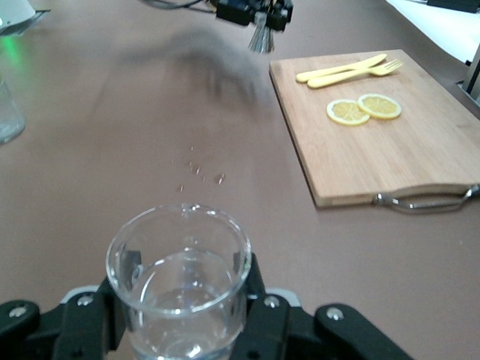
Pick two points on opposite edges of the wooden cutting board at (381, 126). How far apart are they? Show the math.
Actual span ≈ 23.9 cm
Edge pixels: (292, 134), (476, 118)
Span in pixels = √((476 − 292)² + (134 − 118)²) = 185 px
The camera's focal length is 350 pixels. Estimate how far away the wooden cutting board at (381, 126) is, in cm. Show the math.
Depth = focal length × actual span / span in pixels = 350 × 23.9 / 185 = 45.2 cm
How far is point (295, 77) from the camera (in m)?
0.563
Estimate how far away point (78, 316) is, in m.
0.108
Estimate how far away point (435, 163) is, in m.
0.398
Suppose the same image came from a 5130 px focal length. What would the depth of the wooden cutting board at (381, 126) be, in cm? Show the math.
Depth = focal length × actual span / span in pixels = 5130 × 23.9 / 185 = 662.7 cm
